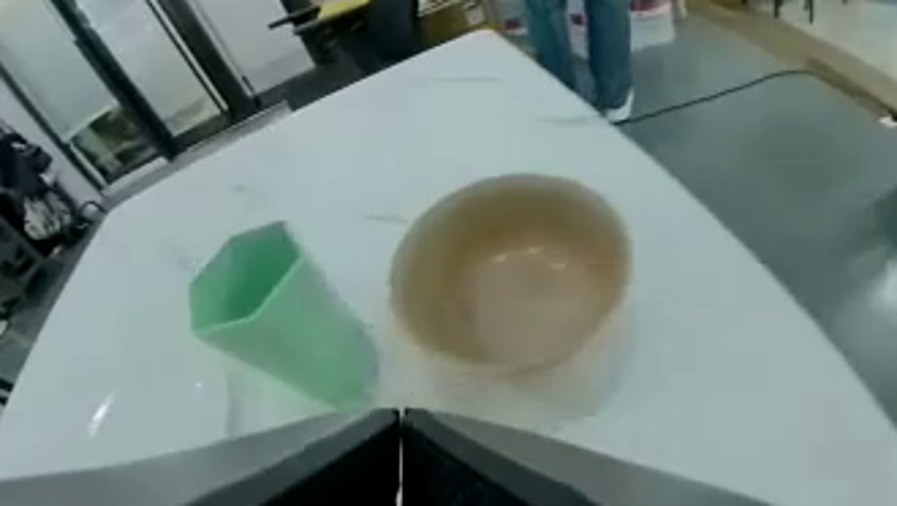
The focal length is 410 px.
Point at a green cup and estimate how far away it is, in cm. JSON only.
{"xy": [278, 325], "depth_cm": 16.5}
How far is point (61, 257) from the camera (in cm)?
282.1
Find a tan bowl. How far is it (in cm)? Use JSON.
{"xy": [512, 270], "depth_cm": 23.1}
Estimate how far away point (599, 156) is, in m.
0.285
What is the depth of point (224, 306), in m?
0.201
